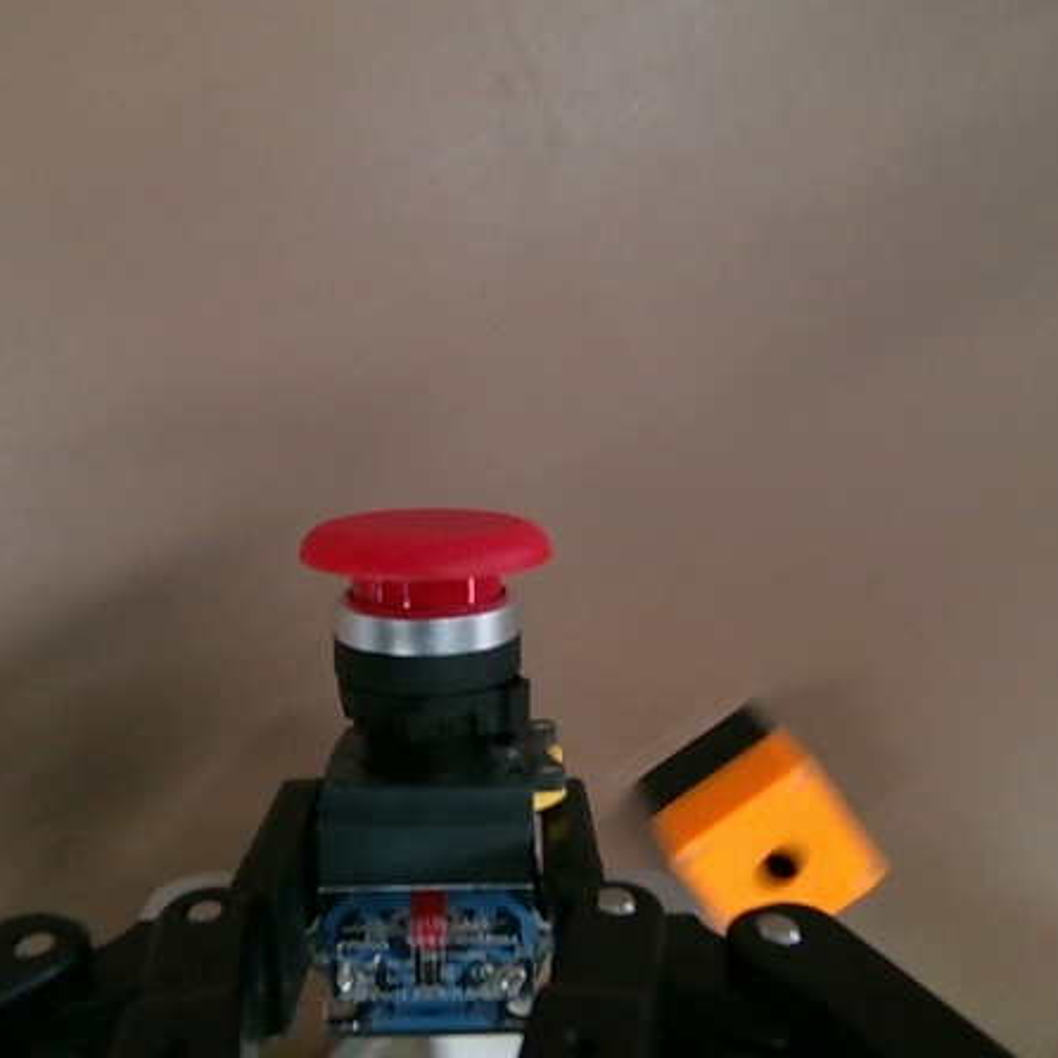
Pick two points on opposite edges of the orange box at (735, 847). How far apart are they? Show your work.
Actual span ≈ 8.0 cm
Opposite edges: (684, 884), (830, 782)
Span in the image = √((830 - 684)² + (884 - 782)²) = 178 px
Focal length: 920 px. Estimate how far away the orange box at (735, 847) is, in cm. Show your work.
Depth = focal length · actual span / span in the image = 920 · 8.0 / 178 = 41.3 cm
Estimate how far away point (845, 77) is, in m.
0.40
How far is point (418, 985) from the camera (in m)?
0.14
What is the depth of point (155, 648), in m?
0.42
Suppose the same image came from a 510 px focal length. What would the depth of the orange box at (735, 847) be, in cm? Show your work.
Depth = focal length · actual span / span in the image = 510 · 8.0 / 178 = 22.9 cm
